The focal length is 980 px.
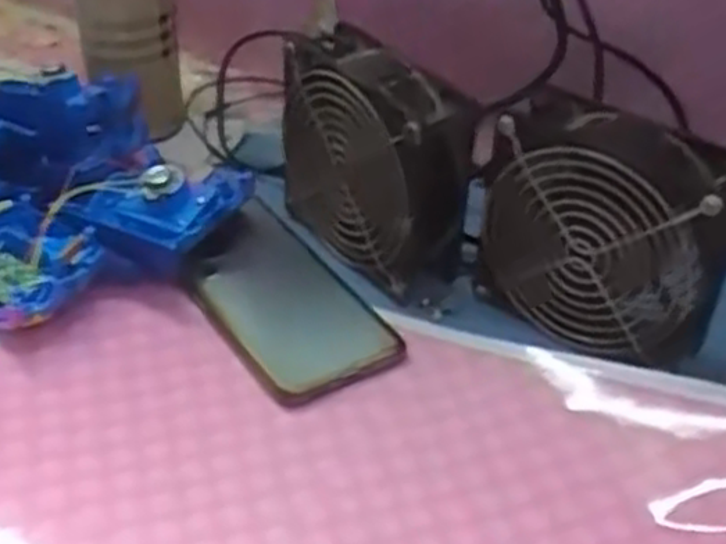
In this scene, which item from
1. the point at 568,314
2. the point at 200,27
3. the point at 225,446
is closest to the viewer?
the point at 225,446

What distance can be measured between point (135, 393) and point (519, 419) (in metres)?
0.19

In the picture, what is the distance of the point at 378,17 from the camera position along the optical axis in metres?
0.69

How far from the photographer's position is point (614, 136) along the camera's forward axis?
19.15 inches

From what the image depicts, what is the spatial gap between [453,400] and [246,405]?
104 millimetres

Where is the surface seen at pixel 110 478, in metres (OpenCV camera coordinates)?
(-0.117, 0.095, 0.441)

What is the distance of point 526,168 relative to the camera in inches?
19.59

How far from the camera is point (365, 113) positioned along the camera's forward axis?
1.660 feet

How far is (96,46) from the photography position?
0.62 metres

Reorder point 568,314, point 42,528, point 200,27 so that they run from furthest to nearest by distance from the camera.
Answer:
point 200,27 → point 568,314 → point 42,528

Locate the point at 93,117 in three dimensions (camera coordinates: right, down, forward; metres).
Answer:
(-0.168, -0.096, 0.600)

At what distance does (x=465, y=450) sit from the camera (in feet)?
1.54

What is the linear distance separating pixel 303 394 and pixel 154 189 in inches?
6.11

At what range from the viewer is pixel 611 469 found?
0.46 m

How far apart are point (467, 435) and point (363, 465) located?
0.05m

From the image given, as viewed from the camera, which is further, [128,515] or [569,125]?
[569,125]

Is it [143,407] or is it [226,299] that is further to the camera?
[226,299]

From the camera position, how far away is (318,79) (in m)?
0.53

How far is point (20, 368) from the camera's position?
1.643 ft

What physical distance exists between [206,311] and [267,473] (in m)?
0.12

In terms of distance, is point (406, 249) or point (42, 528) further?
point (406, 249)

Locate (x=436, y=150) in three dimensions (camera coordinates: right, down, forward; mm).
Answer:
(37, -62, 507)

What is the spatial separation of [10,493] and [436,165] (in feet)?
0.87
